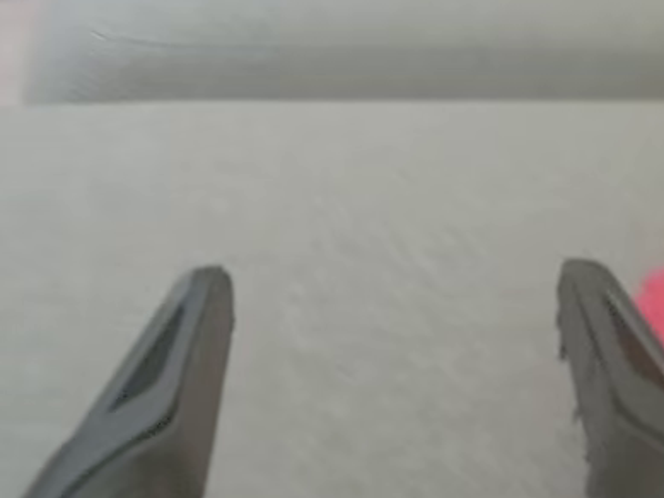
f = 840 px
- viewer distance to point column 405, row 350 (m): 0.257
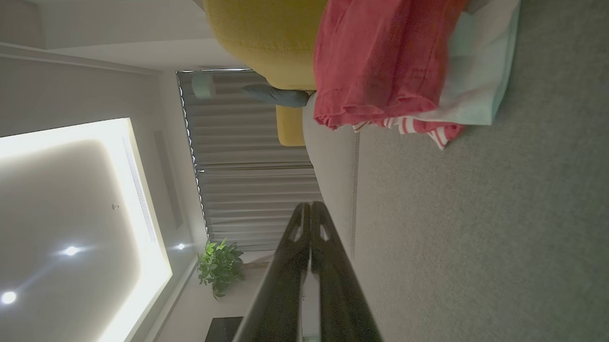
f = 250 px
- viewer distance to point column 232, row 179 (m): 3.983
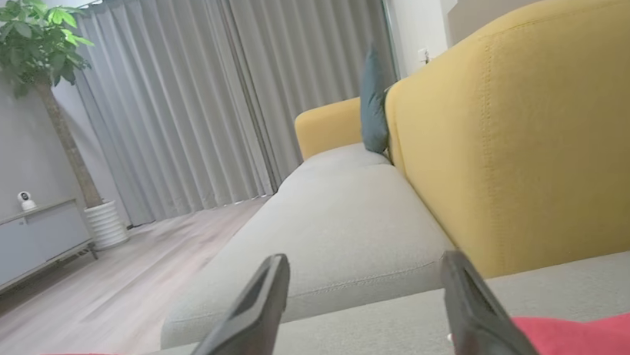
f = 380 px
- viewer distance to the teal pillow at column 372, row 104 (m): 1.841
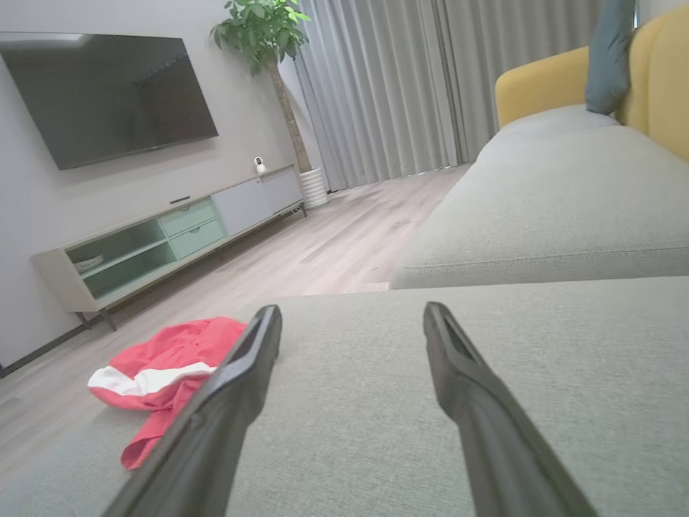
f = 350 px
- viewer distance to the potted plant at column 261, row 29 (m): 3.085
